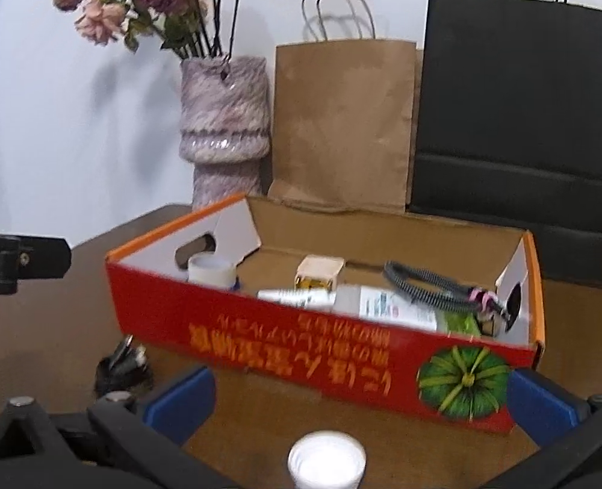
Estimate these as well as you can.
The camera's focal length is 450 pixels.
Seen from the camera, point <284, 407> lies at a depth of 0.289 m.
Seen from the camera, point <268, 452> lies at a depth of 0.250 m.
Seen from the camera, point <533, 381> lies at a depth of 0.105 m.
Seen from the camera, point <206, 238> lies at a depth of 0.469 m.
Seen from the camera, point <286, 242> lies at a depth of 0.540 m.
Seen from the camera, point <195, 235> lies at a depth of 0.456 m.
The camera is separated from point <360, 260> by 0.504 m.
